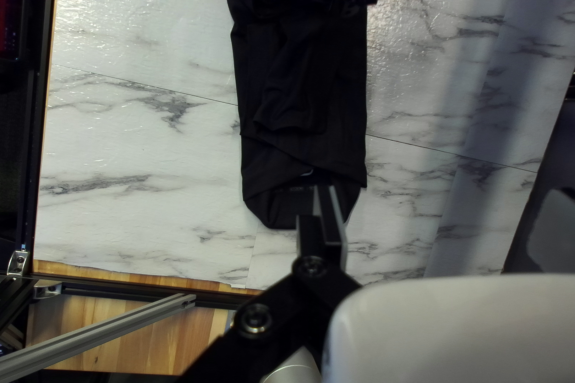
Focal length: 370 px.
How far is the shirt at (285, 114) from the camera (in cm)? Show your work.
Real span: about 18.8 cm
Edges: (239, 114), (366, 114)
Apparent span = 366 - 239 = 127 px
Distance = focal length * real span / apparent span = 370 * 18.8 / 127 = 54.8 cm
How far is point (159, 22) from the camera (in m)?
0.486
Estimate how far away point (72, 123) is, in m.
0.496
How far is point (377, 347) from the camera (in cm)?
6.8
